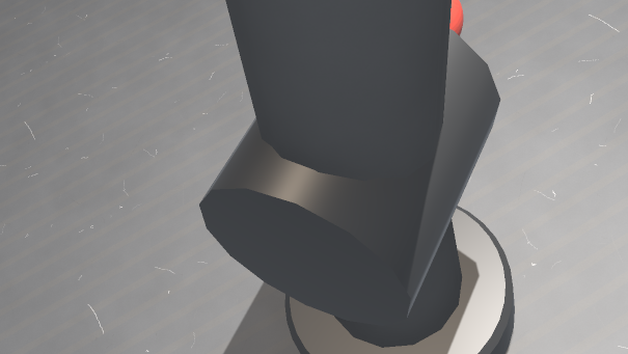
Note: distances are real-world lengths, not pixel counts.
From the spot at pixel <170, 154> to the spot at pixel <277, 254> it is 29 cm.
Of the two, the spot at pixel <218, 18> and the spot at pixel <506, 214>, the one nearest the camera is the spot at pixel <506, 214>.
Relative to the camera, the spot at pixel <447, 5> sits at a depth of 26 cm.
Along the camera's viewing axis, the spot at pixel <513, 323> is 45 cm out.
